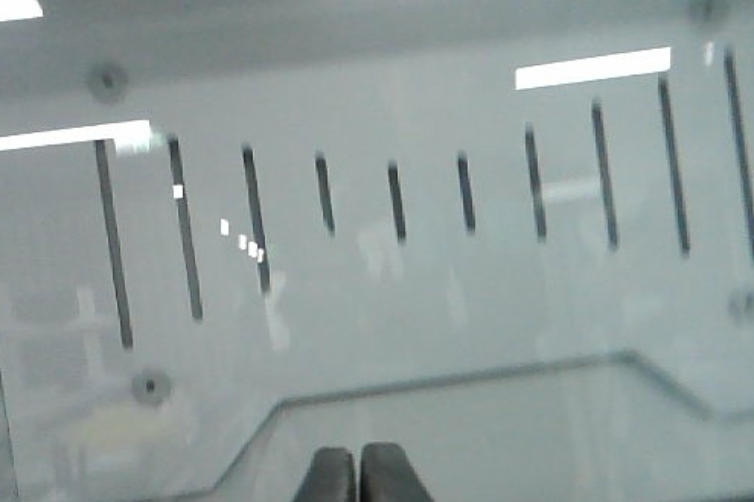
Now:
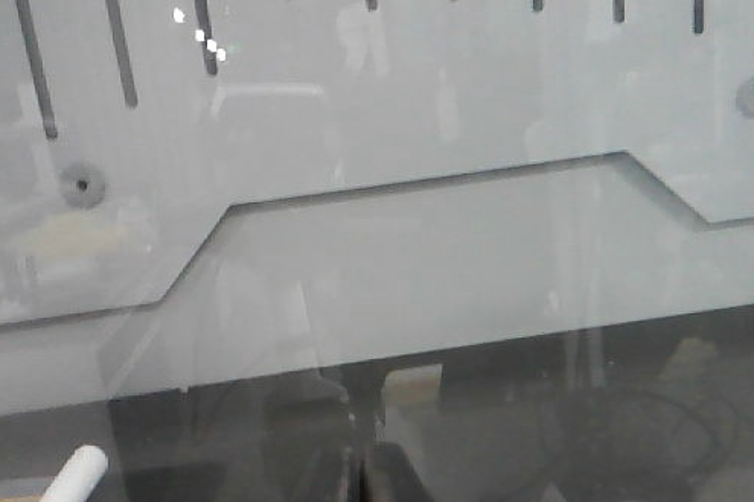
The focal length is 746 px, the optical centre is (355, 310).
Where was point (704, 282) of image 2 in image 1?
[719, 473]
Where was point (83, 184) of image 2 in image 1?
[151, 384]
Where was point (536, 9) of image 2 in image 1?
[541, 241]
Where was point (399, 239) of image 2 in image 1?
[431, 431]
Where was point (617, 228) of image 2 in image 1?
[631, 422]
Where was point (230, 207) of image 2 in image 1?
[279, 403]
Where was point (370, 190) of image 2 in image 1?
[404, 387]
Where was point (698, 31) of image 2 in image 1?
[686, 254]
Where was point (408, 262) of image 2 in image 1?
[440, 452]
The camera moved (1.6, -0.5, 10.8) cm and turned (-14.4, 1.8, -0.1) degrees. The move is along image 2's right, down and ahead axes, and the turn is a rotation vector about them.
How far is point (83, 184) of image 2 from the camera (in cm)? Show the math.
Same point in image 1: (151, 384)
Lens distortion: small
With the camera's turn undone = (151, 384) rotated by (14.4, -1.8, 0.1) degrees = (124, 195)
Disparity in x = 124 − 83 = 41 px
Pixels from centre = 124 − 355 = -231 px
Depth = (focal length × move right − pixels from centre × move ahead) / disparity = (746 × 1.6 − (-231) × 10.8) / 41 = (1193.6 − (-2494.8)) / 41 = 3688.4 / 41 = 90.0 cm
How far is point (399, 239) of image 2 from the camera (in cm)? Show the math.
Same point in image 1: (431, 431)
Lens distortion: small
With the camera's turn undone = (431, 431) rotated by (14.4, -1.8, 0.1) degrees = (407, 242)
Disparity in x = 407 − 399 = 8 px, too small to triangulate
Depth by eye ≈ 97.4 cm
